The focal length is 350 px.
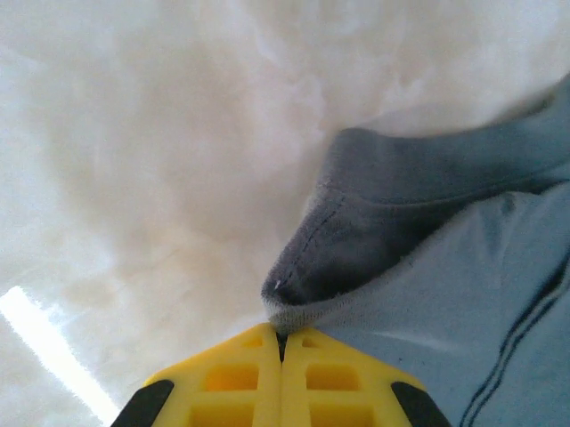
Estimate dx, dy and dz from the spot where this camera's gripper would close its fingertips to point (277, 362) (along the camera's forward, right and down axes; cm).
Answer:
(-2.3, -0.1, -0.4)

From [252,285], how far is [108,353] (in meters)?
0.052

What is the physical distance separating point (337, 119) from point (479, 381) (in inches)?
6.31

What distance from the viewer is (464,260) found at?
14.8cm

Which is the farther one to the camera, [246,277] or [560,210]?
[560,210]

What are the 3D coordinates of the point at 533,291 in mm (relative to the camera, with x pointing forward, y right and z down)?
(175, 128, 38)

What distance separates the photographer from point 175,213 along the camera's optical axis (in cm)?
10.8

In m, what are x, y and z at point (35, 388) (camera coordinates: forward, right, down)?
(0.109, -0.077, 0.054)

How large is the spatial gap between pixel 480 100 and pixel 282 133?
82 mm

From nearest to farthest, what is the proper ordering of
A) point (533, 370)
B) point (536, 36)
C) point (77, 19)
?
point (77, 19)
point (536, 36)
point (533, 370)

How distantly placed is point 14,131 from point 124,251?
42mm

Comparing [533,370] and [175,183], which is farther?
[533,370]

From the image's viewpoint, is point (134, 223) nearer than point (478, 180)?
Yes

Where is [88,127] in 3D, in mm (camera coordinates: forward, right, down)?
(94, -52, -24)

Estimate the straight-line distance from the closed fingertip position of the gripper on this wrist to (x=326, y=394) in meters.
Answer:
0.034

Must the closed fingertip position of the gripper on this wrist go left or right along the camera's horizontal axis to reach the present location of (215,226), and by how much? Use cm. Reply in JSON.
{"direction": "left", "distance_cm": 2.1}

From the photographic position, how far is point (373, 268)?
5.19 inches

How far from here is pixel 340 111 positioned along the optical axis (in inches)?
4.58

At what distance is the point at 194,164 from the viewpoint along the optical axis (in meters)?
0.106

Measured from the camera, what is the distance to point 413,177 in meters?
0.132

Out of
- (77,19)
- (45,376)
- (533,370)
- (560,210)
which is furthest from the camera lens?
(533,370)

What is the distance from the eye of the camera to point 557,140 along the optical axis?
0.149 m

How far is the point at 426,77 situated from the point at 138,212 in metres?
0.107

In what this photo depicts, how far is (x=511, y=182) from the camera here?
0.149 meters

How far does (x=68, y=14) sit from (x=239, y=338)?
9.0 centimetres

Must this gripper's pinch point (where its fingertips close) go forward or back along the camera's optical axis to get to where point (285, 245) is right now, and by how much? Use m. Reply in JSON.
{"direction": "forward", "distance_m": 0.030}

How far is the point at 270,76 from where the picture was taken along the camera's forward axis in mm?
106
